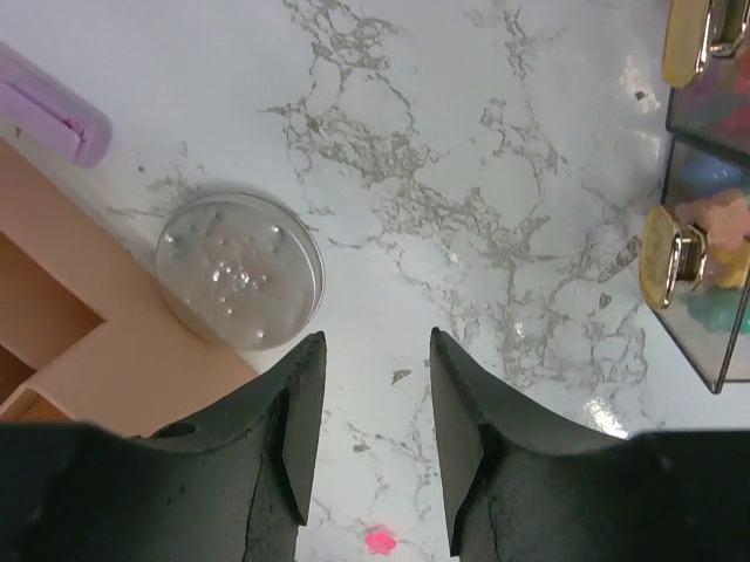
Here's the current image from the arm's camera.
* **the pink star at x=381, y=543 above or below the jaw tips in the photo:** below
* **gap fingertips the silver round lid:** 10.6 cm
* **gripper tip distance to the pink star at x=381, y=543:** 23.9 cm
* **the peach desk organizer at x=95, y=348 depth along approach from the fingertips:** 2.5 cm
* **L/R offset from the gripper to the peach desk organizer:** 12.4 cm left
